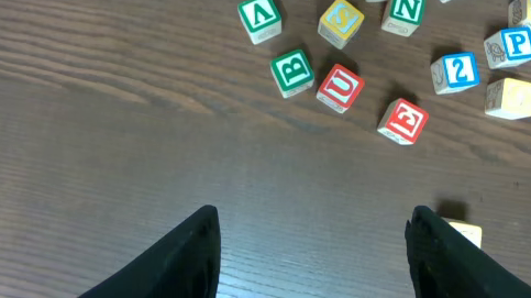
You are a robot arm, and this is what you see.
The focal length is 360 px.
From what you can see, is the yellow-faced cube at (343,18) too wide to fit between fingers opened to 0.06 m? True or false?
False.
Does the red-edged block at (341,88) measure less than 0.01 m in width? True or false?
False.
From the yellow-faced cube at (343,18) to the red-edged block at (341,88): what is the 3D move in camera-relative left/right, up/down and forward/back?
Left by 0.003 m, then down by 0.063 m, then back by 0.011 m.
